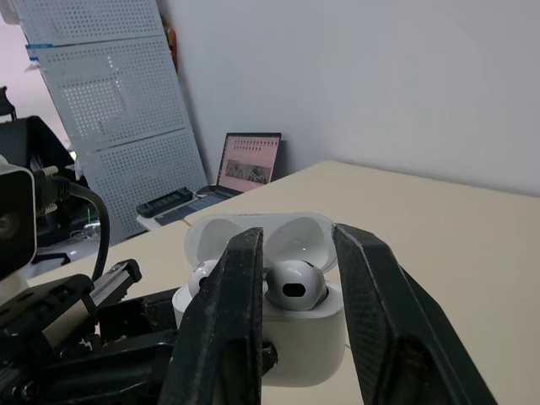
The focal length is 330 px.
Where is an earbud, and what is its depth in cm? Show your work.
Pixel: (295, 287)
Endpoints: (267, 285), (326, 285)
Span in the image = 326 - 267 = 59 px
Real span ≈ 1.9 cm
Distance from the camera = focal length × real span / span in the image = 330 × 1.9 / 59 = 10.6 cm
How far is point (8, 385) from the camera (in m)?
0.102
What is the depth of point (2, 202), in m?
0.120
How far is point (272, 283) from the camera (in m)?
0.106
